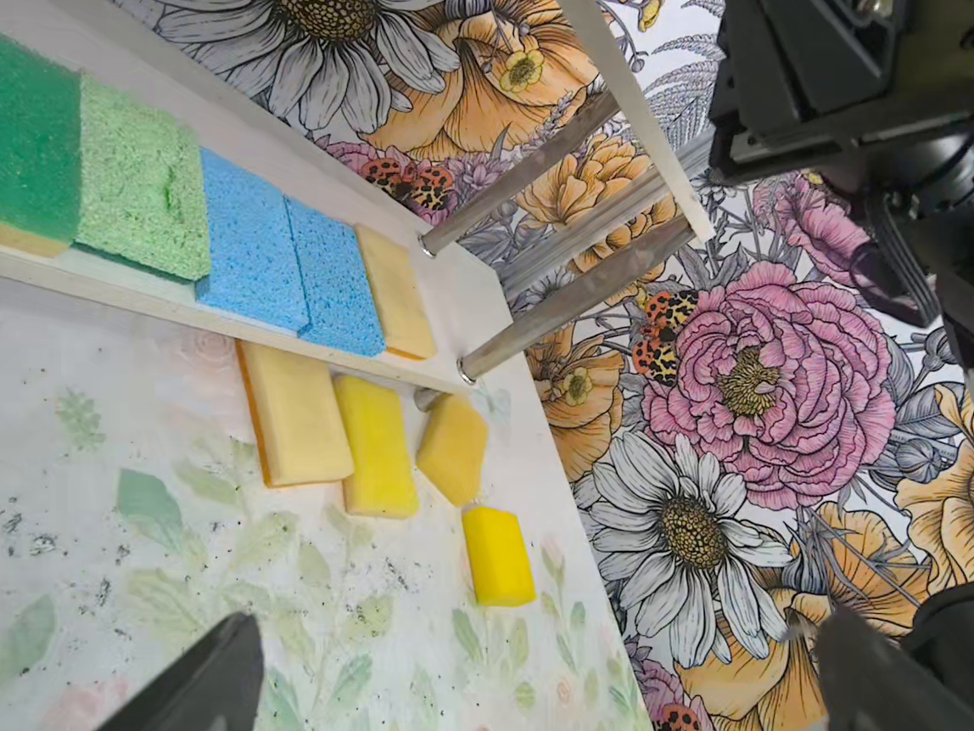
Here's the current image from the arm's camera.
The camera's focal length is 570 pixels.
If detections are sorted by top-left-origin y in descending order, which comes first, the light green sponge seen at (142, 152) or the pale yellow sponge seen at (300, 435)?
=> The pale yellow sponge
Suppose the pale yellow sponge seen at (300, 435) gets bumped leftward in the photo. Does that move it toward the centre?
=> No
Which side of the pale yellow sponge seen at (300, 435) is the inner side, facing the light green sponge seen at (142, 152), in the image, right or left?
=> Left
